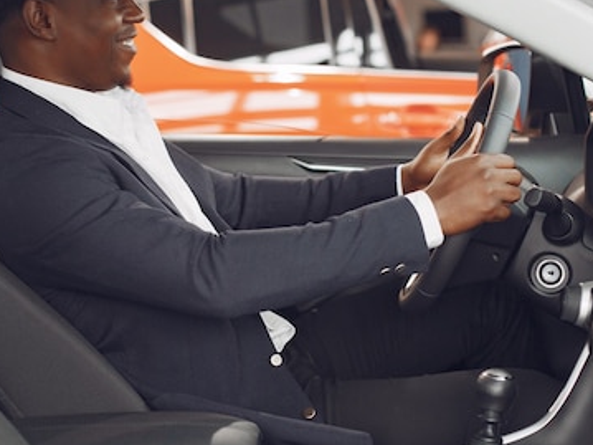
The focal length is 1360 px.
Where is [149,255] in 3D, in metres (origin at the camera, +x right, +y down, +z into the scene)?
(-0.19, 0.04, 1.74)

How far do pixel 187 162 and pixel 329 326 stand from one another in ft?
1.26

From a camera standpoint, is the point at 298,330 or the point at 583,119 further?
the point at 583,119

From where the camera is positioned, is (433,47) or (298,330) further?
(433,47)

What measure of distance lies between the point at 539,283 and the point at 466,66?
3702 mm

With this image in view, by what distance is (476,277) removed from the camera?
235 centimetres

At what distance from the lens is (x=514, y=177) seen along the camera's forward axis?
181 centimetres

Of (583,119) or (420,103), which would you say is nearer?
(583,119)

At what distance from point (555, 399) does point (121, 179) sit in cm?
76

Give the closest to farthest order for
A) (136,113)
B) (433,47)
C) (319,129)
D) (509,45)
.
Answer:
(136,113), (509,45), (319,129), (433,47)

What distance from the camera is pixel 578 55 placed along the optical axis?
7.74ft

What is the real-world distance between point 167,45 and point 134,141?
3256mm

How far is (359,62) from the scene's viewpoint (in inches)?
212

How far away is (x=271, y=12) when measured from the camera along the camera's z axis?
5352mm

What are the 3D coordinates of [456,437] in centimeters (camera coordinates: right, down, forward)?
(24, 33, 208)

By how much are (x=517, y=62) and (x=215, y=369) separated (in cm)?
117

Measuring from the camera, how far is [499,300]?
2411 millimetres

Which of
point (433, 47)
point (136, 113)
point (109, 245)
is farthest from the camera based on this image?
point (433, 47)

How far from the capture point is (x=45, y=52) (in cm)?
202

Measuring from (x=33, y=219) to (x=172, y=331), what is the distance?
9.6 inches

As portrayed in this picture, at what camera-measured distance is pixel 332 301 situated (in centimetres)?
250

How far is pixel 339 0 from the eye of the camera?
537 centimetres

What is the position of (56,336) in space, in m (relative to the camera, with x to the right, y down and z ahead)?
(-0.31, 0.15, 1.76)
